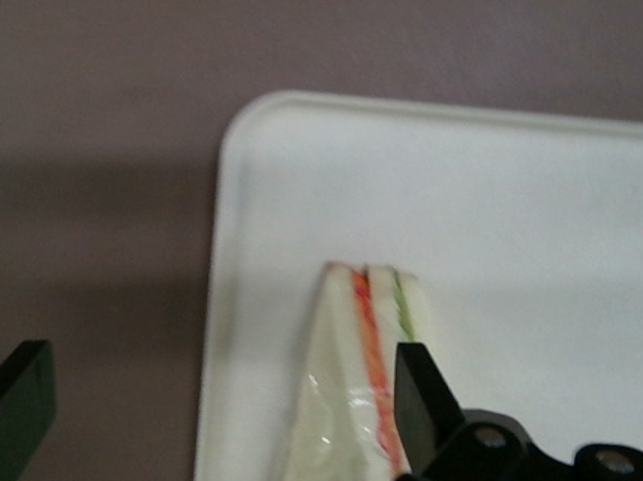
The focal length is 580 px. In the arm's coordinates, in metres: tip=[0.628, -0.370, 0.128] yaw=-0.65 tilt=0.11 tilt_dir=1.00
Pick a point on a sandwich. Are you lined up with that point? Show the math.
Sandwich: pixel (364, 393)
Going straight down, the gripper lands at: (249, 254)
Error right in the image ~ 0.054 m
Error up in the image ~ -0.059 m
Image right, in the arm's axes = (cos(yaw), sin(yaw)) = (cos(-0.65), sin(-0.65)) = (0.796, -0.605)
Image up, in the arm's axes = (-sin(yaw), cos(yaw)) = (0.605, 0.796)
Move = error right * image right + error up * image up = 0.054 * (0.796, -0.605) + (-0.059) * (0.605, 0.796) = (0.007, -0.080) m
Goal = tip + move = (0.628, -0.370) + (0.007, -0.080) = (0.635, -0.450) m
Length of the move = sqrt(0.007**2 + (-0.080)**2) = 0.080 m
Lined up (within 0.02 m)? 0.080 >= 0.02, so no
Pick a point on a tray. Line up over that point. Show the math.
Tray: pixel (538, 231)
Going straight down, the gripper lands at: (249, 254)
Error right in the image ~ 0.144 m
Error up in the image ~ 0.010 m
Image right, in the arm's axes = (cos(yaw), sin(yaw)) = (cos(-0.65), sin(-0.65)) = (0.796, -0.605)
Image up, in the arm's axes = (-sin(yaw), cos(yaw)) = (0.605, 0.796)
Move = error right * image right + error up * image up = 0.144 * (0.796, -0.605) + 0.010 * (0.605, 0.796) = (0.121, -0.079) m
Goal = tip + move = (0.628, -0.370) + (0.121, -0.079) = (0.749, -0.449) m
Length of the move = sqrt(0.121**2 + (-0.079)**2) = 0.145 m
Lined up before the move (within 0.02 m)? 0.145 >= 0.02, so no
